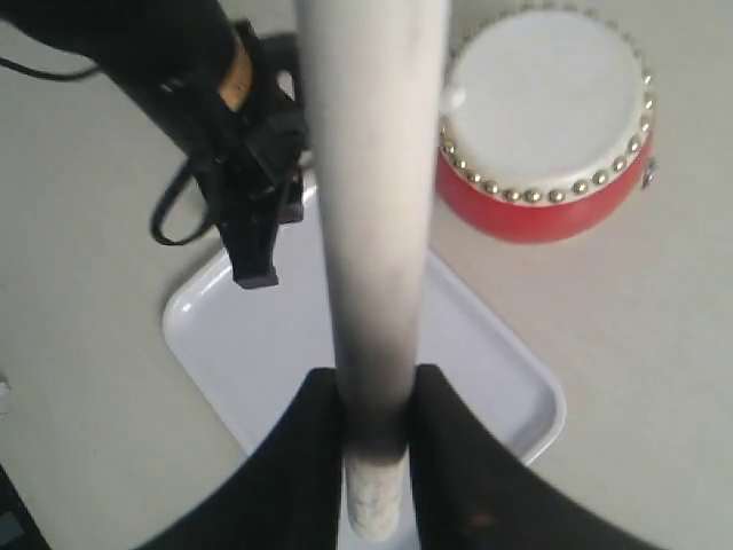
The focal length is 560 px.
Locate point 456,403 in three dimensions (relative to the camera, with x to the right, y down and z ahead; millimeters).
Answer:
(16, 26, 98)

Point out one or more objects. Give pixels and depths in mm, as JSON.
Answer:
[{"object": "drum", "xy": [550, 116], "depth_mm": 308}, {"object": "tray", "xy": [285, 343], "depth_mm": 424}]

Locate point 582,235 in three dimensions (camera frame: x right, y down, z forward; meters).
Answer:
(0.153, -0.012, 0.400)

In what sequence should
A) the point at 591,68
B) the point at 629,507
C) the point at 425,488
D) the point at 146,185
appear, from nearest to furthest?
the point at 425,488 → the point at 591,68 → the point at 629,507 → the point at 146,185

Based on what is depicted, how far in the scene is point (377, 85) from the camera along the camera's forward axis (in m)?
0.063

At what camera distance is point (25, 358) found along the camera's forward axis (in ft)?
1.525

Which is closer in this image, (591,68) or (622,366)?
(591,68)

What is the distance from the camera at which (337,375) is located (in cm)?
10.6

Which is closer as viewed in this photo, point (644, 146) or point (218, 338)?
point (644, 146)

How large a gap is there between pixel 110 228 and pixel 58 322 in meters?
0.086

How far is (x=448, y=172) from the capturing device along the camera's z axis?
341 mm

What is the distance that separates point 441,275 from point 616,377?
13.4 centimetres

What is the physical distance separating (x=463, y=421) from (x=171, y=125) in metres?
0.226

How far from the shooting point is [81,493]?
43.0 centimetres

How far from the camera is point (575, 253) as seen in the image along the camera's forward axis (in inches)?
15.67

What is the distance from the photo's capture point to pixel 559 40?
1.032 ft

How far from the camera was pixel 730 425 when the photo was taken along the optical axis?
1.178 ft

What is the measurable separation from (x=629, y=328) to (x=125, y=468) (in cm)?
37.7
